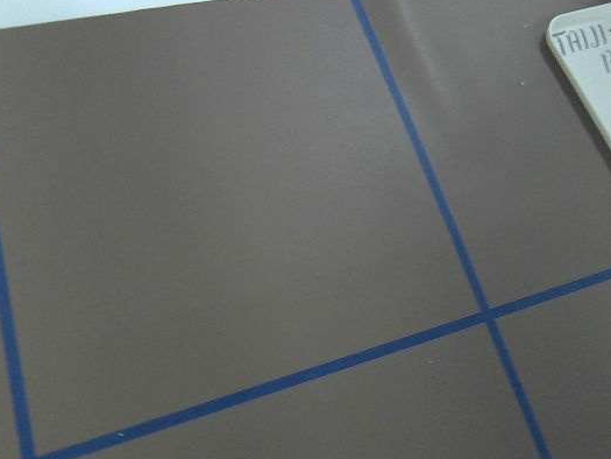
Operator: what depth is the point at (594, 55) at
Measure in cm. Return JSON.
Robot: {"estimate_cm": 63}
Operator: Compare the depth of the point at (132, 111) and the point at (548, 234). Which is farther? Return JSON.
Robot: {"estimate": "point at (548, 234)"}
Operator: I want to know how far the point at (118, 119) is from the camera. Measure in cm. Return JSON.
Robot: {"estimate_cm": 47}
